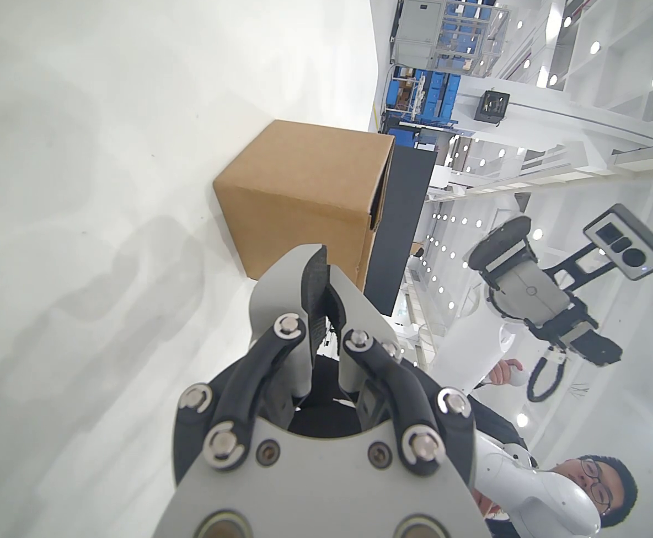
Say how much deeper pixel (517,57) sits than pixel (48,133). No need to be exact.
198 inches
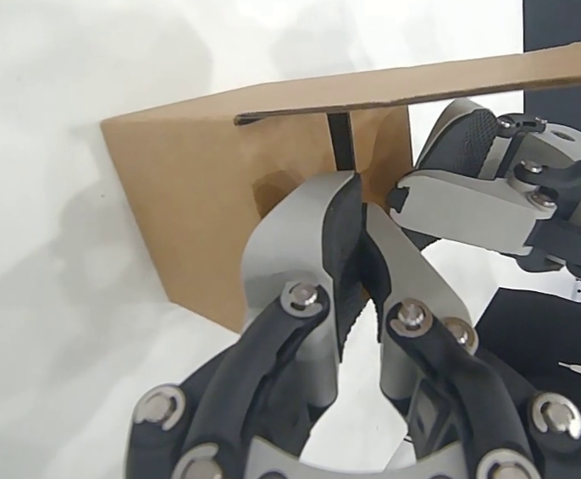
Say how much deeper pixel (91,35) sits than pixel (266,363). No need to be exact.
3 inches
